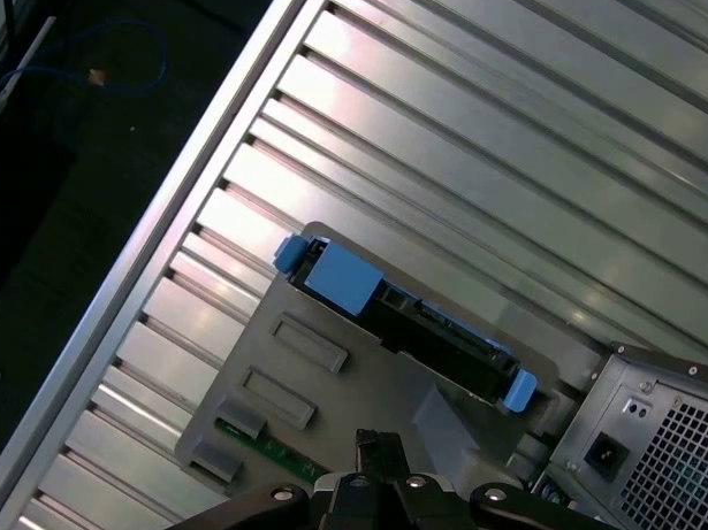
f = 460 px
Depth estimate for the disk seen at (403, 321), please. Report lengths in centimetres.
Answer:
18.6 centimetres
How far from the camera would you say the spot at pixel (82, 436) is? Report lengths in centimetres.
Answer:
34.2 centimetres
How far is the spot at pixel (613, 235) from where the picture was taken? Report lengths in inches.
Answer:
13.4 inches
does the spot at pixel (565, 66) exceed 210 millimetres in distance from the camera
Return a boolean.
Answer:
true
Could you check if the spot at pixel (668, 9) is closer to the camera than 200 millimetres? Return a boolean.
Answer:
false
